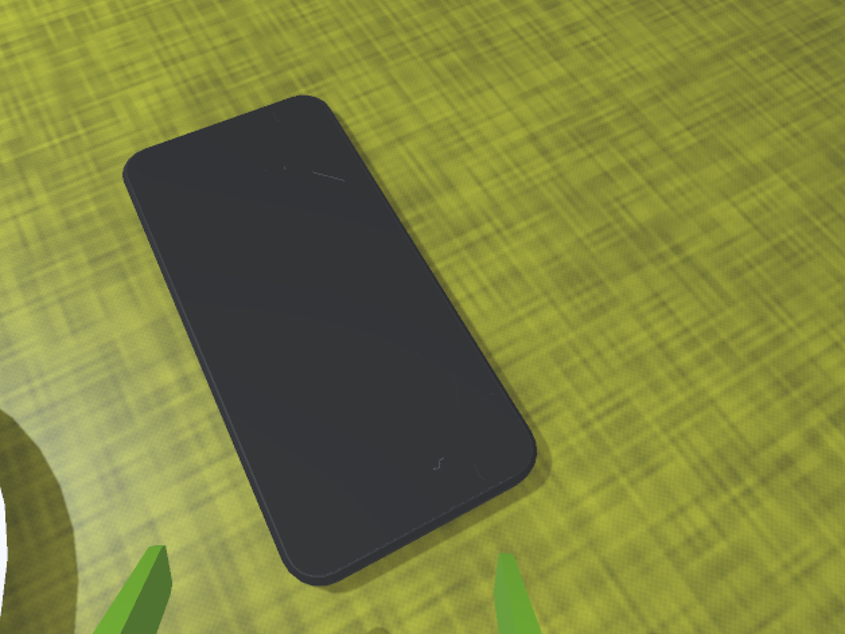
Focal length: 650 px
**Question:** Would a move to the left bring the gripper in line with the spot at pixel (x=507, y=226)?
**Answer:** nope

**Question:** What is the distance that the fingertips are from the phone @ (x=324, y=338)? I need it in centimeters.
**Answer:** Approximately 7.9 centimeters.

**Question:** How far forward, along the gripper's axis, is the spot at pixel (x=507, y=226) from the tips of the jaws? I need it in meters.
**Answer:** Still 0.121 meters.

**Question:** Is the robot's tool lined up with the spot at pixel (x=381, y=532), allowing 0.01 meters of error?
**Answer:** nope

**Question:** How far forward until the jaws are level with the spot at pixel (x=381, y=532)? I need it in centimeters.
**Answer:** It's 3.5 centimeters.

